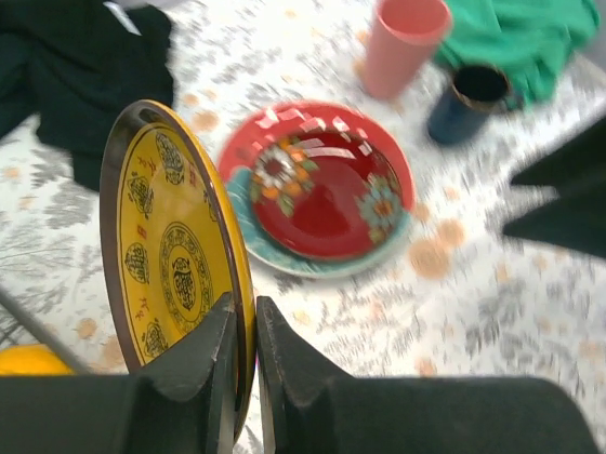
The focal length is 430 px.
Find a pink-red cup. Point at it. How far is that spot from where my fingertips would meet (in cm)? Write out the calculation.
Where the fingertips would meet: at (247, 303), depth ≈ 14.9 cm
Pink-red cup: at (412, 22), depth ≈ 46.5 cm
Forward = object depth - fingertip depth = 46.5 - 14.9 = 31.6 cm
Right of the fingertips ≈ 18.0 cm
Down from the fingertips ≈ -27.3 cm
Total distance = sqrt(forward^2 + right^2 + down^2) = sqrt(31.6^2 + 18.0^2 + (-27.3)^2) = 45.5 cm
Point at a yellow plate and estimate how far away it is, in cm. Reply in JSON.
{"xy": [171, 238], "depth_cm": 20.0}
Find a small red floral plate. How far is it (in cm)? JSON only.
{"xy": [332, 184], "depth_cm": 45.8}
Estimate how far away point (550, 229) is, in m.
0.256
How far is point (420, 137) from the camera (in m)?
0.506
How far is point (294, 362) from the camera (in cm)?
8.6
